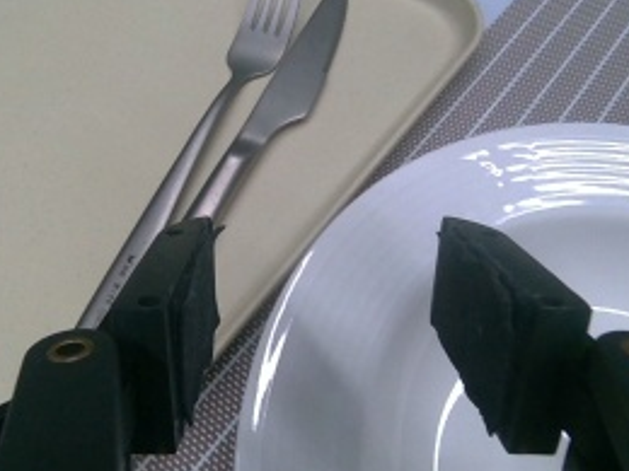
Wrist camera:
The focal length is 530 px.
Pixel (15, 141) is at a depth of 0.201 meters.
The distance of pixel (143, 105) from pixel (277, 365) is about 0.134 meters.
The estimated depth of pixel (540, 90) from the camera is 0.229 meters.
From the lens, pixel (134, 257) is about 0.176 meters away.
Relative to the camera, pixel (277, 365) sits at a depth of 0.130 meters.
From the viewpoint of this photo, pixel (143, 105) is 0.212 meters away.
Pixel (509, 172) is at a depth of 0.166 meters.
